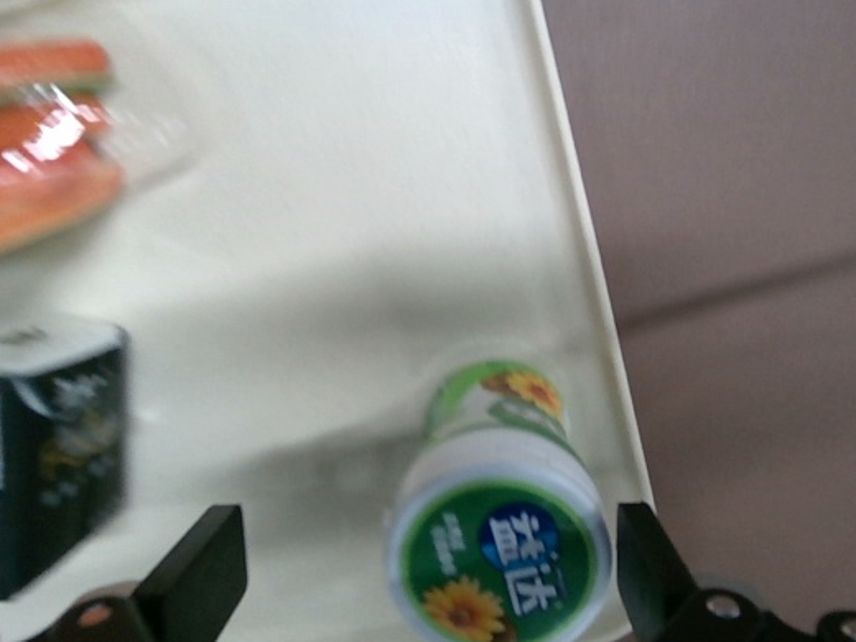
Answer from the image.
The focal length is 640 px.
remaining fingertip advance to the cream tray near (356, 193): 6.9 centimeters
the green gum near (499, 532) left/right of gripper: right
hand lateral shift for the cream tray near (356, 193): left 3.1 centimeters
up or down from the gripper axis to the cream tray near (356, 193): up
